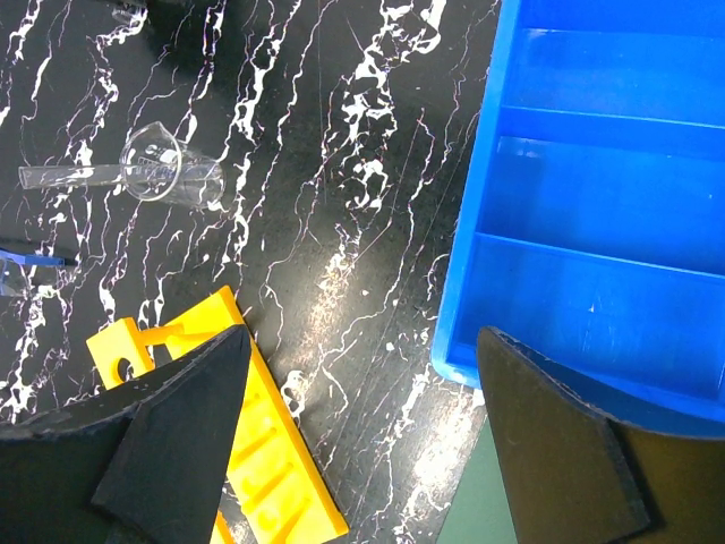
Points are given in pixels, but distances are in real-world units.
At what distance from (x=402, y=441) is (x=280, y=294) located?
162mm

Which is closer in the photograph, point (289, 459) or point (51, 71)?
point (289, 459)

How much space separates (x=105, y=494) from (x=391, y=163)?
0.328 meters

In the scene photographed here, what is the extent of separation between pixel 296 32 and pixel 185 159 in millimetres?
152

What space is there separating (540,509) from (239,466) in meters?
0.322

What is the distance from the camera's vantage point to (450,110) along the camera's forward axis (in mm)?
351

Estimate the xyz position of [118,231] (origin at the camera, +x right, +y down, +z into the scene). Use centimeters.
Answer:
(-24.6, -4.5, 43.6)

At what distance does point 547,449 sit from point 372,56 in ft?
1.162

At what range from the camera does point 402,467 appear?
0.362 meters

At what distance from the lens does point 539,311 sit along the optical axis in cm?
33.0

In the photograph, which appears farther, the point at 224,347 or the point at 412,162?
the point at 412,162

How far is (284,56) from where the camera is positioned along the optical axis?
38.8 cm

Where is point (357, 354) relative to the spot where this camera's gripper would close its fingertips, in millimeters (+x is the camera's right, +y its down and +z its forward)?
(-6, 45, 223)

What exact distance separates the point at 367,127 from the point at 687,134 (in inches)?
8.76

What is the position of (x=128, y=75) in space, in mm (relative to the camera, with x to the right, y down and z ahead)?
(-234, -198, 432)

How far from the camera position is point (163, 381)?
95 mm

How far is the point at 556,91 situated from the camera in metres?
0.325

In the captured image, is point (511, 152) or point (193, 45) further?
point (193, 45)

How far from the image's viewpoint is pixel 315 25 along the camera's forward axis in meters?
0.380

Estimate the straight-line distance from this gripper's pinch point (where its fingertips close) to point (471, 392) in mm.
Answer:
227

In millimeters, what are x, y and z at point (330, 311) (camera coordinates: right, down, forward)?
(-31, 29, 378)

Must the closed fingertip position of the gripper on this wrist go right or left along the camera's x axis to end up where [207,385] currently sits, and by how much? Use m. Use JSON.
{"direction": "left", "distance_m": 0.037}

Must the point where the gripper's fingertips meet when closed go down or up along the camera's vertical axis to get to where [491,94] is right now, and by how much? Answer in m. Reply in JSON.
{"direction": "up", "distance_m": 0.127}

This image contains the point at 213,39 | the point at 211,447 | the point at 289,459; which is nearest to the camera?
the point at 211,447

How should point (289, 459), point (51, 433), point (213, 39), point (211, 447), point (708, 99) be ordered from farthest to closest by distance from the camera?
point (213, 39) → point (289, 459) → point (708, 99) → point (211, 447) → point (51, 433)

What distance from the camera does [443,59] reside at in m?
0.352

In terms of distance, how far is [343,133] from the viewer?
374 mm
